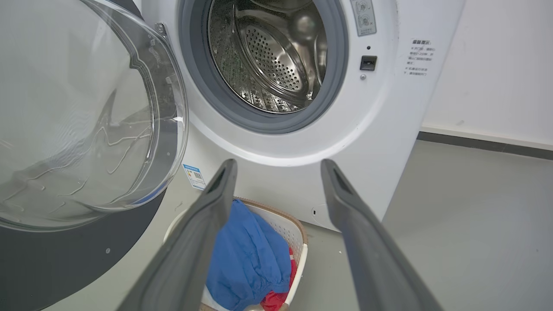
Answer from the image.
The distance from the camera to the spot at (246, 174) is 593 millimetres.
The spot at (347, 45) lies at roughly 331 millimetres from the camera.
Out of the spot at (384, 87) and the spot at (271, 51), closest to the camera is the spot at (384, 87).
From the lens, the spot at (240, 59) is about 788 millimetres away.
The depth at the spot at (408, 91) is 315 millimetres.
Seen from the camera, the spot at (354, 128) lies at a depth of 402 millimetres.
